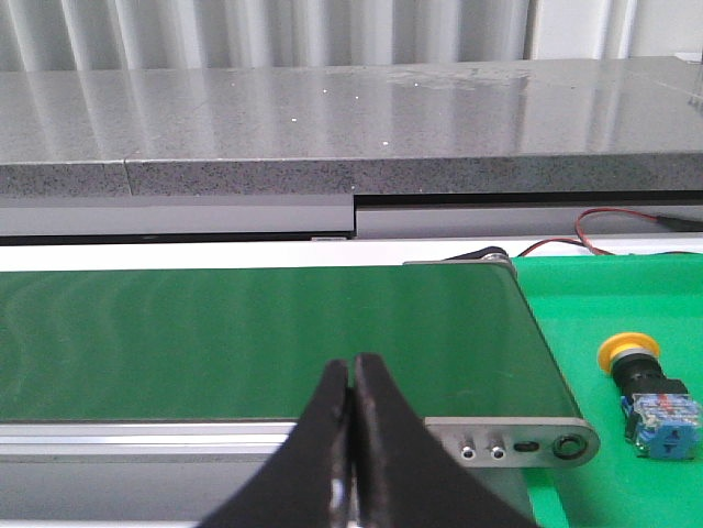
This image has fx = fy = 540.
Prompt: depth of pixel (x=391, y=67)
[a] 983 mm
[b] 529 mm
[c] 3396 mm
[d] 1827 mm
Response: [a] 983 mm

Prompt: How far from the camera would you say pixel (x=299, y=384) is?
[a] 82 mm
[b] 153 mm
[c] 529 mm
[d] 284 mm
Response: [d] 284 mm

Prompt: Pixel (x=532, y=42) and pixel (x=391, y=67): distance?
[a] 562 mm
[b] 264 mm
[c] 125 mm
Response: [b] 264 mm

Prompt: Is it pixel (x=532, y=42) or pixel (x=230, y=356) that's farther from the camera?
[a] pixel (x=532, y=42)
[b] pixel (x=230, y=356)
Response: [a] pixel (x=532, y=42)

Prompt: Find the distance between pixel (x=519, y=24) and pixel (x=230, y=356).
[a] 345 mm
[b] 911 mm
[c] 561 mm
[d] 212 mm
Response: [b] 911 mm

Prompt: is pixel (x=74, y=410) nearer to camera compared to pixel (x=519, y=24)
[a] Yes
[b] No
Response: [a] Yes

